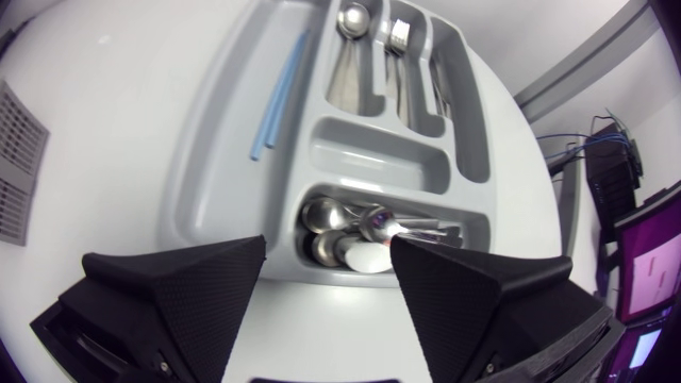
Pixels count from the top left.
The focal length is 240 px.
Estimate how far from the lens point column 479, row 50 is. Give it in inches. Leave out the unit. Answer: 20.0
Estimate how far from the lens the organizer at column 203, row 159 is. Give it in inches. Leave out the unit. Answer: 6.7
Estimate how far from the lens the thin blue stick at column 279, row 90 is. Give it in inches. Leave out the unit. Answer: 8.6
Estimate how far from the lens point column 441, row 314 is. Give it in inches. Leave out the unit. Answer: 2.7
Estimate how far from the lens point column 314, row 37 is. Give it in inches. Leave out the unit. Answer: 9.8
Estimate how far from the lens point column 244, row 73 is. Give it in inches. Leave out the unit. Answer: 8.5
